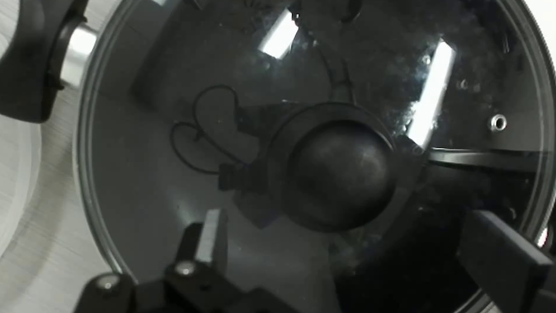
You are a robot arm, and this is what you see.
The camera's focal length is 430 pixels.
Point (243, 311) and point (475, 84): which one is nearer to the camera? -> point (243, 311)
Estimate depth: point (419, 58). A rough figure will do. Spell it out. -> twenty-two centimetres
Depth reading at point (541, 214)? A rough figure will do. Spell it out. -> twenty-two centimetres
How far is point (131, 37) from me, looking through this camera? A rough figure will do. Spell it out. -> twenty-one centimetres
